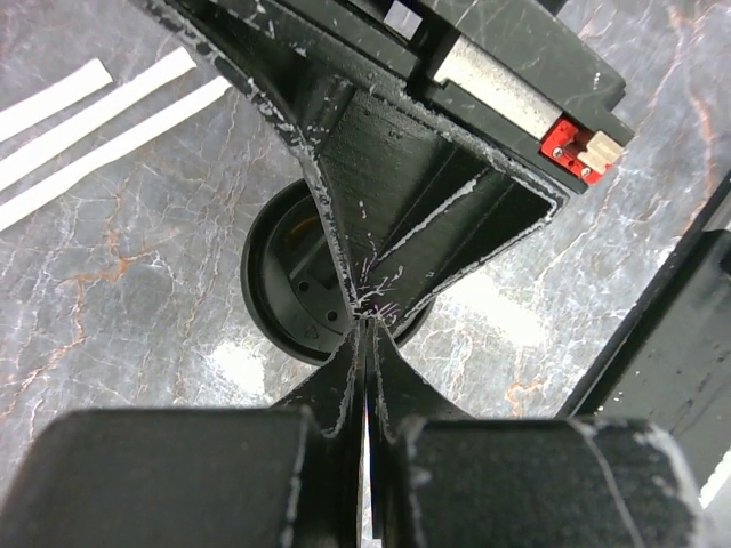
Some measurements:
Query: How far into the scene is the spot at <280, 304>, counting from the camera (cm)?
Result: 18.5 centimeters.
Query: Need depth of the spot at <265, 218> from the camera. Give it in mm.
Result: 179 millimeters.
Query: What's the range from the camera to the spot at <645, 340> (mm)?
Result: 337 millimeters.
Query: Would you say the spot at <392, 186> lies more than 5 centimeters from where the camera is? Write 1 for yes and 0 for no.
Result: 1
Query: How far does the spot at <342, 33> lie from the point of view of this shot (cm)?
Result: 7.5 centimeters.
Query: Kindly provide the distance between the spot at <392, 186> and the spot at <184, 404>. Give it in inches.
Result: 9.2 inches.
